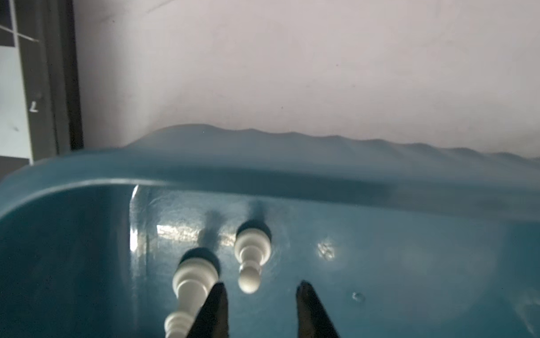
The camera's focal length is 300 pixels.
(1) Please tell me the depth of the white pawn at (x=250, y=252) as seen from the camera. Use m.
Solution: 0.127m.
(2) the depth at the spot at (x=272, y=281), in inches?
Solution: 5.6in.
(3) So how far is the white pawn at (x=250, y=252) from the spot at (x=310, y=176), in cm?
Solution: 8.0cm.
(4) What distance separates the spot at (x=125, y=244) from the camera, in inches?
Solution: 5.2in.
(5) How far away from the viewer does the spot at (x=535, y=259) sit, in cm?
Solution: 13.8cm.
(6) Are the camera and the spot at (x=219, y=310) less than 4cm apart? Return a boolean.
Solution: False
